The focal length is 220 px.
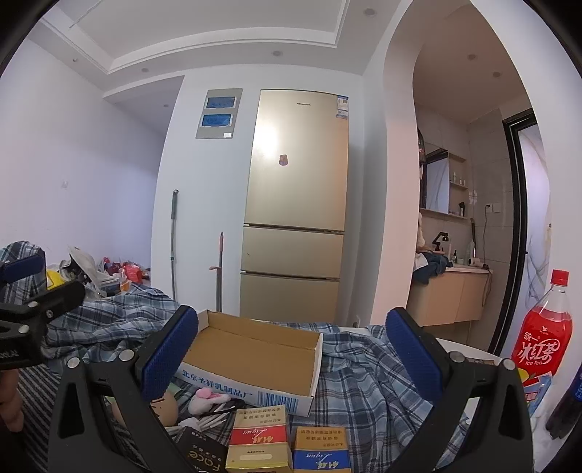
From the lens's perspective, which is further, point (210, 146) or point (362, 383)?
point (210, 146)

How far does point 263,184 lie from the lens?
1132 mm

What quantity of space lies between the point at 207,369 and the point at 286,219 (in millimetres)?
918

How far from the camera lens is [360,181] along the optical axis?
1659mm

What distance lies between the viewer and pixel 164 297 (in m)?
0.49

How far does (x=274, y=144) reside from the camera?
44.07 inches

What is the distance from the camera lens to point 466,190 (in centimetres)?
160.6

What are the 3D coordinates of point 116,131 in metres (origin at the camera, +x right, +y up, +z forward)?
(-2.369, 1.521, 2.066)

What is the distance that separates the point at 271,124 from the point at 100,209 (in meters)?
2.58

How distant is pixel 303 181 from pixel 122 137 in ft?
9.50

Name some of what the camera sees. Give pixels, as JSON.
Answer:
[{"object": "red bottle", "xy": [542, 335]}]

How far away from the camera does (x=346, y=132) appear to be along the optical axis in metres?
1.12

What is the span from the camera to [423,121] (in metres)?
1.58

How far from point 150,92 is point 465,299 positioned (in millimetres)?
3730

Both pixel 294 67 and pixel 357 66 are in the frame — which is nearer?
pixel 357 66

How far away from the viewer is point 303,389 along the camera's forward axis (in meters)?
0.27

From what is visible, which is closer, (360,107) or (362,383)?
(362,383)

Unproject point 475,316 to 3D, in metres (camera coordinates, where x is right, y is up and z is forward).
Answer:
(1.482, -0.584, 1.253)
